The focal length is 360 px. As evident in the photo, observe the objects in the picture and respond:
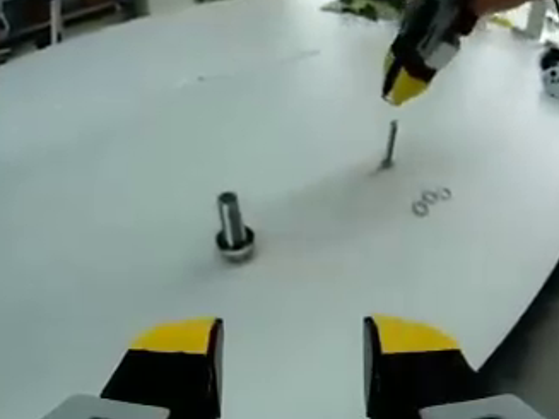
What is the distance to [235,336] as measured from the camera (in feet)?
0.913

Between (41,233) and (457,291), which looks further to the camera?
(41,233)

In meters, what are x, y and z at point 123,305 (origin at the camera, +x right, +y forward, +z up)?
(-0.138, 0.296, -0.089)

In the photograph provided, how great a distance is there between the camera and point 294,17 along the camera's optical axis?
0.893 metres

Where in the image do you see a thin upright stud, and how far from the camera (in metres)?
[390,146], 0.424 metres

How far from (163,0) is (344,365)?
300.1cm

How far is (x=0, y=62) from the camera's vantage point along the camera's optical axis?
2.979 metres

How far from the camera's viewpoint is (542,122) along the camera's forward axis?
499mm

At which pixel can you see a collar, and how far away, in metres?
(235,247), 0.321 metres

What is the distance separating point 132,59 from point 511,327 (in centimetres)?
82.8

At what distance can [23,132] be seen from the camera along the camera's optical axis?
0.511 meters

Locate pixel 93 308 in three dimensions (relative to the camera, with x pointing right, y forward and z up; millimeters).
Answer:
(-168, 291, -95)

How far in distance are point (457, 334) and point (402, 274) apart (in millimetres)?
76

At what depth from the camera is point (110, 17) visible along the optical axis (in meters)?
3.586

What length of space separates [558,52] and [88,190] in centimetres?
103.4

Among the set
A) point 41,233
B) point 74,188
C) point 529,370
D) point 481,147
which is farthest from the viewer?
point 481,147

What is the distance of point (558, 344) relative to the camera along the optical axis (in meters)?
0.248

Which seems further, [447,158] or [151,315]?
[447,158]

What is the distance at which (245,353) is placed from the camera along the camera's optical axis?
26.8 cm
